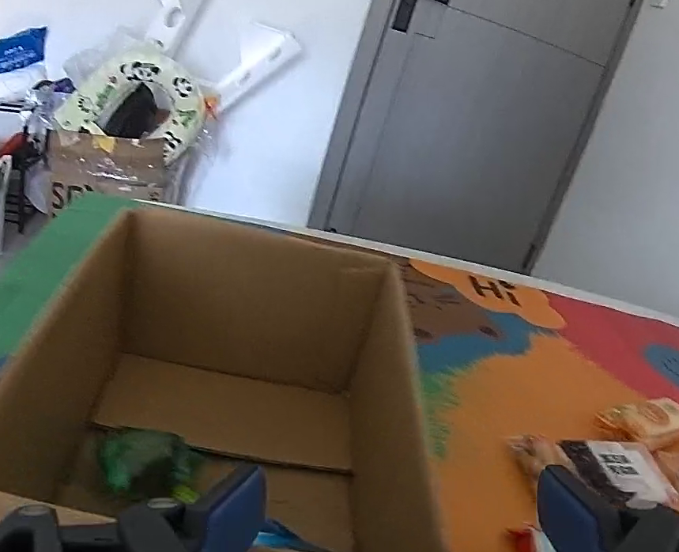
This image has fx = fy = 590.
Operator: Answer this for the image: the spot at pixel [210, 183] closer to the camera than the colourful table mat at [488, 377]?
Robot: Nope
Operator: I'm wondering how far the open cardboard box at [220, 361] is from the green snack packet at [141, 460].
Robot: Roughly 114 mm in a straight line.
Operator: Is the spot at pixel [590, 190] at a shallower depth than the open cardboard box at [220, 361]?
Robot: Nope
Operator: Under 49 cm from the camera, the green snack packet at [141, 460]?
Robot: Yep
